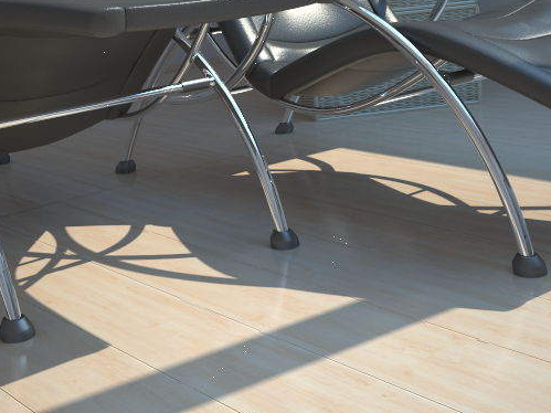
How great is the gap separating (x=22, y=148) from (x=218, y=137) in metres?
1.35

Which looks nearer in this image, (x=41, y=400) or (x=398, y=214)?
(x=41, y=400)

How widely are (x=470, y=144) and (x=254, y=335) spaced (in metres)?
1.75

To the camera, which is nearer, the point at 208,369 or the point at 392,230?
the point at 208,369

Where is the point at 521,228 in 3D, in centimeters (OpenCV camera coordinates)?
(55, 5, 222)

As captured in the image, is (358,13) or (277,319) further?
(358,13)

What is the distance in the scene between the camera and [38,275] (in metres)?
2.47

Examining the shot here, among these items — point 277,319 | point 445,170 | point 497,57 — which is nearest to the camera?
point 277,319

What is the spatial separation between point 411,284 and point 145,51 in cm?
100

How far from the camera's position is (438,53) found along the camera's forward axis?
2.34 metres

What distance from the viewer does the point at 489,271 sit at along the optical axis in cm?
227

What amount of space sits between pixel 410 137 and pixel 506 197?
4.93 feet

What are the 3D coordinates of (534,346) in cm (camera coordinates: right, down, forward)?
(48, 26, 187)

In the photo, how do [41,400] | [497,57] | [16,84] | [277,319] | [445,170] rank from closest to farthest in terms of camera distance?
[41,400], [277,319], [497,57], [16,84], [445,170]

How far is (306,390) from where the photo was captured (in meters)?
1.76

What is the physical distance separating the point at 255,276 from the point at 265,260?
120 mm

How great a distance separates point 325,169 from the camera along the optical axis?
10.9 feet

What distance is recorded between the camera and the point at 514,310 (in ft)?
6.69

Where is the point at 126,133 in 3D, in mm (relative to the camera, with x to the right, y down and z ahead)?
(-652, -321, 4247)

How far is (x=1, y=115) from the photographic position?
99.8 inches

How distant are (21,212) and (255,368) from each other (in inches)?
57.9

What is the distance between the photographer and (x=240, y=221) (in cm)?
281

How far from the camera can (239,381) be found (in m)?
1.81
